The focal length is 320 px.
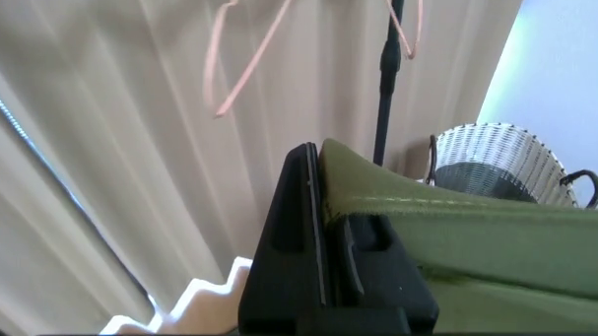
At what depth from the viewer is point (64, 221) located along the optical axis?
2.289 ft

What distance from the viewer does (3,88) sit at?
0.502 metres

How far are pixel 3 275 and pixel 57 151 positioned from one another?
0.353m

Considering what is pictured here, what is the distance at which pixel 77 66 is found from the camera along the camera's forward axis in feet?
1.837

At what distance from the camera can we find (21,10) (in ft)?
1.592

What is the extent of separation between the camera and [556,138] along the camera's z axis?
110.1 centimetres

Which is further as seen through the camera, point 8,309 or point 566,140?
point 566,140

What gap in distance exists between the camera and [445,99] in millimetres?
1143

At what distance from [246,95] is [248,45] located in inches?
4.36

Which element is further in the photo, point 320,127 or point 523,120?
point 523,120

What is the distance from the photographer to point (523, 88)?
1123 mm

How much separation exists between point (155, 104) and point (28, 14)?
0.763 feet

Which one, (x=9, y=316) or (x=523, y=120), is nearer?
(x=9, y=316)

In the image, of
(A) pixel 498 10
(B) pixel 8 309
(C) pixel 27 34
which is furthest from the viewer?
(A) pixel 498 10

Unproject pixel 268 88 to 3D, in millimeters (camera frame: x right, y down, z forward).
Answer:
(-75, -193, 771)

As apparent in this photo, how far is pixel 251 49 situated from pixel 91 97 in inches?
13.08

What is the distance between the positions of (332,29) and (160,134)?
459 mm

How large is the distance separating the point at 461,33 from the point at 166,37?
2.829ft

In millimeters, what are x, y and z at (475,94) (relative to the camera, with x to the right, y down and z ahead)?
(667, -281, 1225)

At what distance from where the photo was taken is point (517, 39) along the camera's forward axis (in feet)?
3.545

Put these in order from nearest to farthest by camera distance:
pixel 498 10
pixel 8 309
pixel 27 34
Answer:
pixel 27 34 → pixel 8 309 → pixel 498 10

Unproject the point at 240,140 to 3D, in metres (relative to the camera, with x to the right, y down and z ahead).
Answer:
(-0.143, -0.068, 0.782)

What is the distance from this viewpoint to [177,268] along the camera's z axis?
98.9 centimetres
